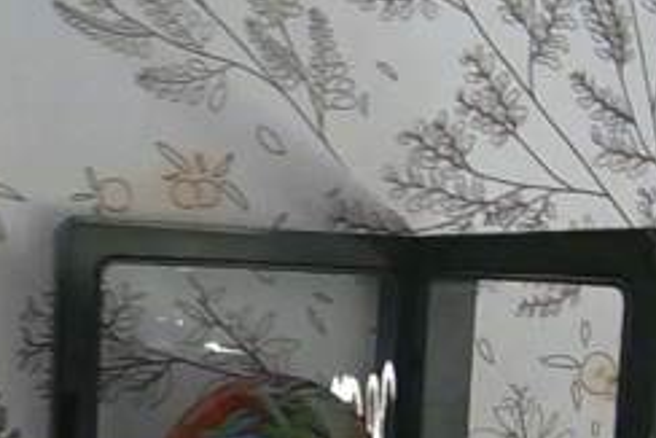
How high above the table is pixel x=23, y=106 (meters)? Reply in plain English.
It's 0.000 m up.
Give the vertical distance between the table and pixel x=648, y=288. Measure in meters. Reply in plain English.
Its height is 0.076 m.
